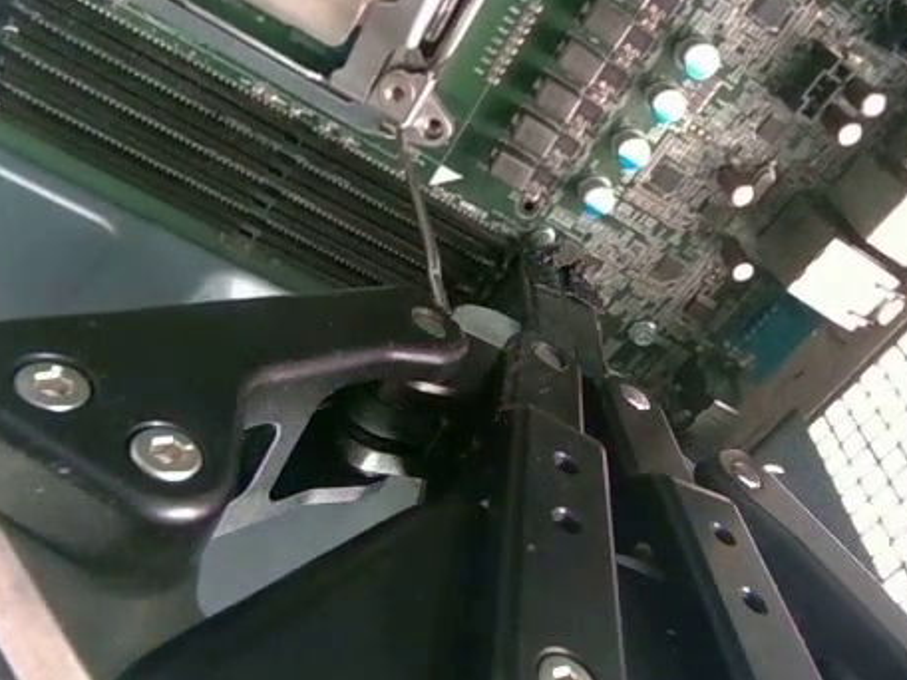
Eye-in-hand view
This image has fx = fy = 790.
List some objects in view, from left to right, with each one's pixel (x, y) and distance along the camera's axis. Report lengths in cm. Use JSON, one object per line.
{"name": "black memory slot", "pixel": [301, 195], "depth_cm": 20.9}
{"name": "black memory slot", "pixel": [323, 193], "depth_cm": 20.9}

